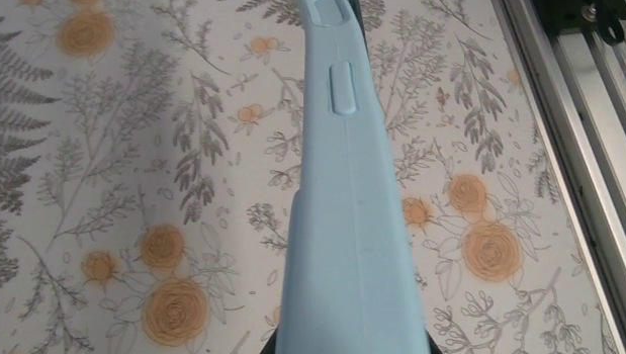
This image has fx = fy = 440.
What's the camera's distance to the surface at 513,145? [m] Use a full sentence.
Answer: The surface at 513,145 has a depth from the camera of 0.305 m.
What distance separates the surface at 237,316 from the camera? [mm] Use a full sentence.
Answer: The camera sees the surface at 237,316 at a depth of 273 mm.
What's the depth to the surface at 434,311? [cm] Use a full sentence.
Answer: From the viewpoint of this photo, the surface at 434,311 is 27.3 cm away.
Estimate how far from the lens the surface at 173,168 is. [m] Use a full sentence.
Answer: The surface at 173,168 has a depth from the camera of 0.301 m.
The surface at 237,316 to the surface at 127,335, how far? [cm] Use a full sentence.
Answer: Between the surface at 237,316 and the surface at 127,335, the distance is 6.5 cm.
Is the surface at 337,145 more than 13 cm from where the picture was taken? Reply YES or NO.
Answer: NO
